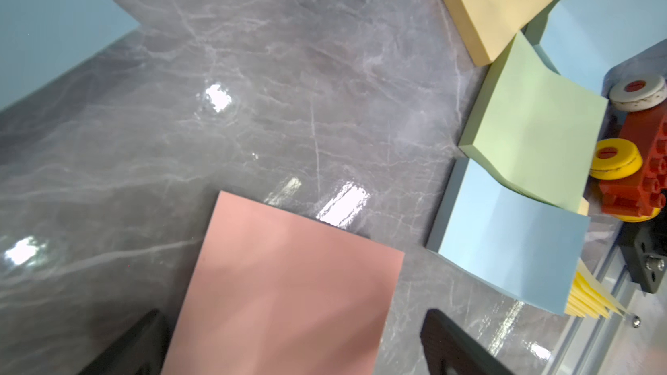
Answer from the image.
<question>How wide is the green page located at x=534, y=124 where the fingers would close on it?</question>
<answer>7.9 cm, roughly.</answer>
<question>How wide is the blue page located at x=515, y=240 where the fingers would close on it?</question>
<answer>5.3 cm, roughly.</answer>
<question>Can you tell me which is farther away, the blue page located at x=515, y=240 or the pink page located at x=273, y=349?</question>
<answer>The blue page is the more distant one.</answer>
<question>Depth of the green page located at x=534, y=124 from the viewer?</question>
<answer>Depth: 16.3 cm.</answer>
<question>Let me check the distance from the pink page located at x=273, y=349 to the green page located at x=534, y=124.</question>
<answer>My estimate is 18.7 cm.</answer>
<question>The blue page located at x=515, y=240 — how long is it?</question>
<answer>It comes to about 7.6 cm.</answer>
